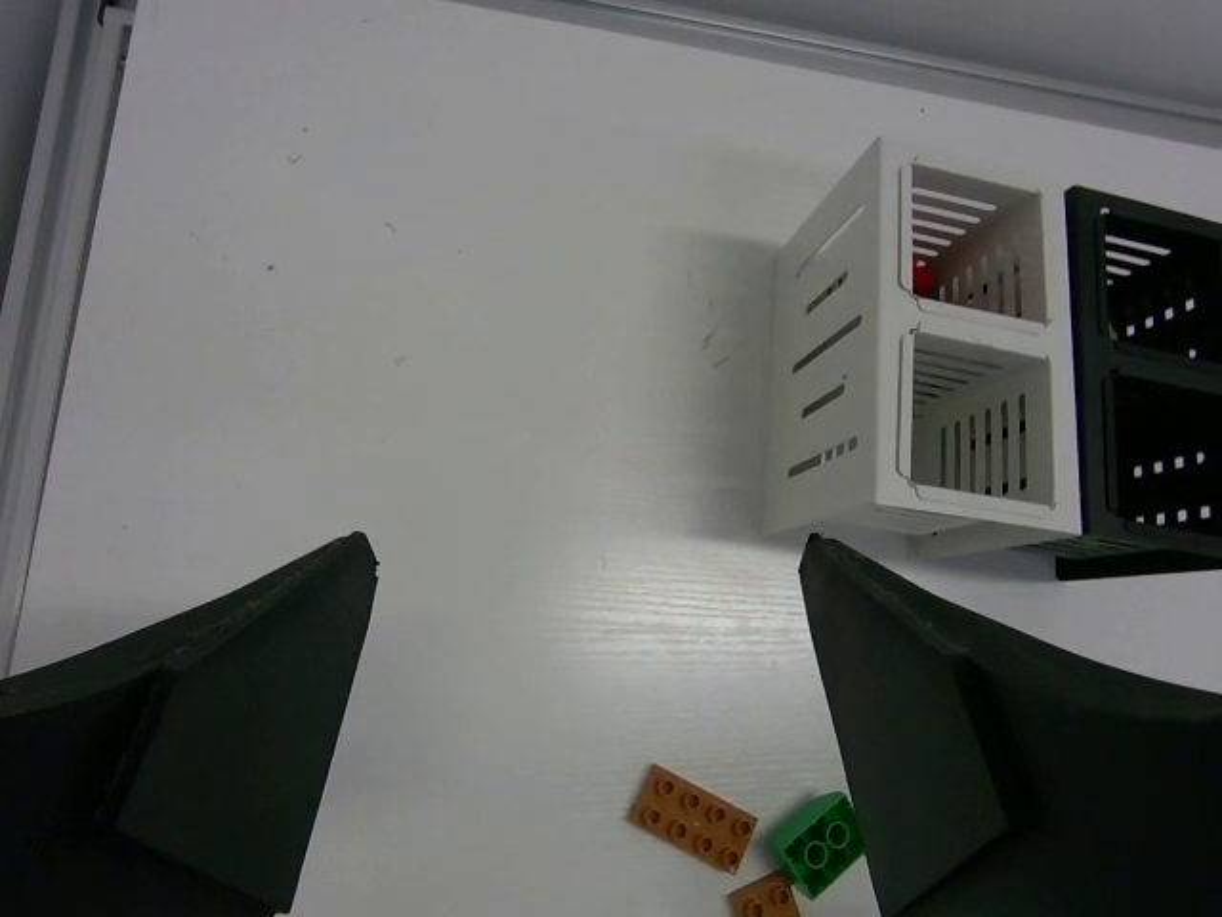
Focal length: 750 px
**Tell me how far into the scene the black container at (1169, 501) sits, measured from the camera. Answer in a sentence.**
The black container at (1169, 501) sits 41.1cm from the camera.

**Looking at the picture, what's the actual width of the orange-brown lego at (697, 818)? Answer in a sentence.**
The width of the orange-brown lego at (697, 818) is 3.3cm.

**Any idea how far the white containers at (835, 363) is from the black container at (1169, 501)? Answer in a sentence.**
A string stretched from the white containers at (835, 363) to the black container at (1169, 501) would measure 21.0cm.

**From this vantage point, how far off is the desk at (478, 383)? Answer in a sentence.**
Looking through the camera, the desk at (478, 383) is about 42.9cm away.

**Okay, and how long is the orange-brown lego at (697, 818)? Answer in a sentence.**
The span of the orange-brown lego at (697, 818) along its longest direction is 6.8cm.

